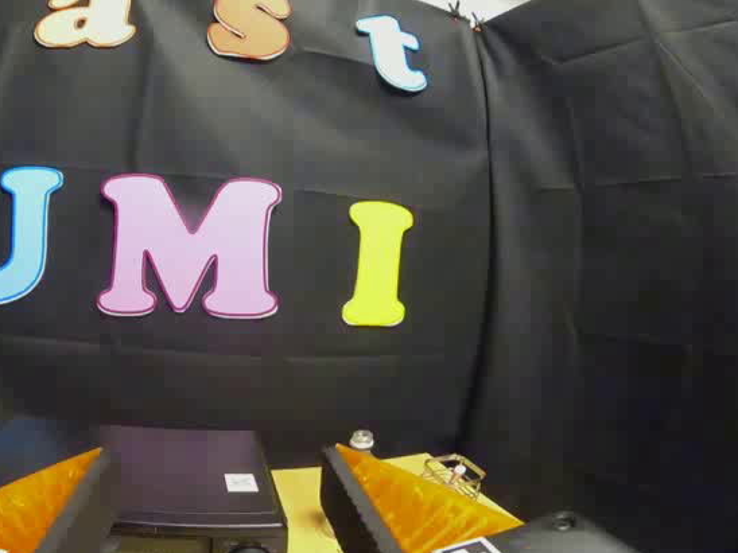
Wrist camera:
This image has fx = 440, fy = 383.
Q: Is pixel (x=205, y=63) nearer the camera than the closed toaster oven near (x=181, y=528) is? Reply YES or NO.
A: NO
Q: How far is pixel (x=454, y=550) located from the closed toaster oven near (x=181, y=528), in metres? Answer in a sentence.
A: It's about 0.292 m.
Q: For this photo, is pixel (x=515, y=131) or pixel (x=146, y=92) closer to the camera? Answer in a sentence.
A: Pixel (x=146, y=92) is closest.
Q: From the camera, how far is pixel (x=454, y=550), in metres? Answer in a sentence.
A: I'd say 0.076 m.
Q: What's the z-distance of pixel (x=431, y=267) from the camera, in metres? Tell me briefly.
A: Approximately 1.088 m.
Q: What's farther from the viewpoint: pixel (x=214, y=420) or pixel (x=423, y=32)? Tell me briefly.
A: pixel (x=423, y=32)
Q: Checking: how far is pixel (x=214, y=420) from pixel (x=423, y=32), in metres? Answer in a sentence.
A: It comes to 1.286 m.
